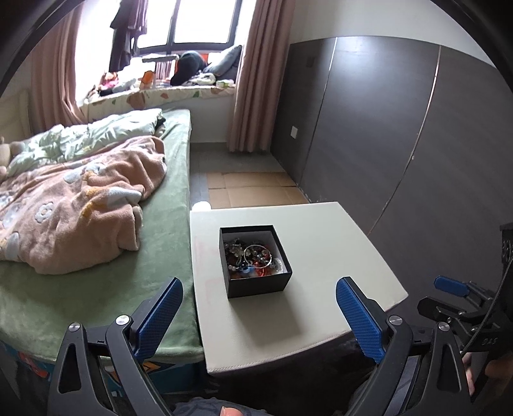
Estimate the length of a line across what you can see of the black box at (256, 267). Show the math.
Actual size: about 12.9 cm
Edges: (251, 225), (260, 294)
Size in pixels = sqrt((260 - 251)^2 + (294 - 225)^2) = 70 px
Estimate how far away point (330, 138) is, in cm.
106.5
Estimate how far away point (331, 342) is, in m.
0.28
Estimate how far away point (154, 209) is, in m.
0.45
